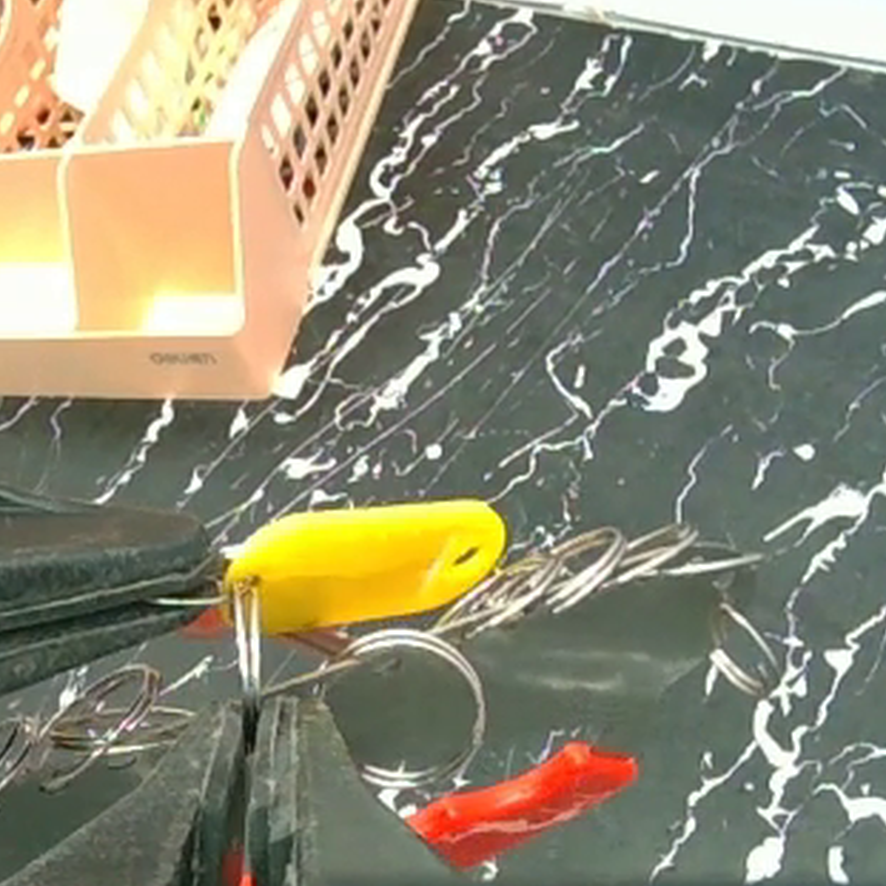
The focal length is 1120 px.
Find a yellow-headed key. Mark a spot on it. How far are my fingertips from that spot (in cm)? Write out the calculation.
Where the fingertips would meet: pixel (254, 718), depth ≈ 14.9 cm
Yellow-headed key: pixel (323, 568), depth ≈ 16.2 cm
Ahead = object depth - fingertip depth = 16.2 - 14.9 = 1.3 cm
Right of the fingertips ≈ 0.9 cm
Down from the fingertips ≈ -2.0 cm
Total distance = √(ahead² + right² + down²) = √(1.3² + 0.9² + (-2.0)²) = 2.5 cm
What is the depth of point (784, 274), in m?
0.438
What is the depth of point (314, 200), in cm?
51.5
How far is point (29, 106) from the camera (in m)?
0.561
